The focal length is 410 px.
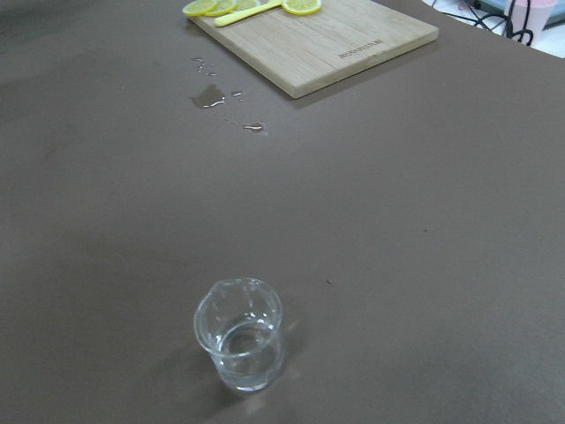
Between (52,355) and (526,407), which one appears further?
(52,355)

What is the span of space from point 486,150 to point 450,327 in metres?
0.204

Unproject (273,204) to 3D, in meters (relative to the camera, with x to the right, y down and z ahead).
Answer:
(-0.009, -0.006, 0.372)

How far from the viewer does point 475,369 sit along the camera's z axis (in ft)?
0.849

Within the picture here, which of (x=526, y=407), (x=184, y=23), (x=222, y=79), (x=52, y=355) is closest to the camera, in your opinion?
(x=526, y=407)

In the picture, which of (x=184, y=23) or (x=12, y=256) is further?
(x=184, y=23)

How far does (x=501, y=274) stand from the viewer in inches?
12.02

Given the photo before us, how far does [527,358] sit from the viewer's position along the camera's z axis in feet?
0.857

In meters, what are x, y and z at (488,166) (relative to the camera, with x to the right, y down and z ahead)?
(0.194, -0.042, 0.386)

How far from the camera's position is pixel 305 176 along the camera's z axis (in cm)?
39.4

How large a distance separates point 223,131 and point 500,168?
0.283 meters

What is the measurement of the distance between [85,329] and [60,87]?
0.389 metres

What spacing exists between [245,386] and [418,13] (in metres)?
0.590

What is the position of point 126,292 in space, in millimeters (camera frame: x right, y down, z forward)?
(-122, 64, 317)

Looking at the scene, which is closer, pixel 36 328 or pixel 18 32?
pixel 36 328

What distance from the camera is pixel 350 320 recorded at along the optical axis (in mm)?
288

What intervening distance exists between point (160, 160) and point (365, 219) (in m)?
0.221

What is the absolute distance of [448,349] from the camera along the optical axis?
269mm

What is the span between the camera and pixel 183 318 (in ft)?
0.978

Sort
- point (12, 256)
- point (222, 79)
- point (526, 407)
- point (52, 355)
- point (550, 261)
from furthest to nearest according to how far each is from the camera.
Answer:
point (222, 79)
point (12, 256)
point (550, 261)
point (52, 355)
point (526, 407)

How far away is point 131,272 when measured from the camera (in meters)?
0.330

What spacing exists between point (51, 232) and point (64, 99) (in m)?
0.241

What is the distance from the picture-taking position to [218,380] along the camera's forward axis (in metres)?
0.266
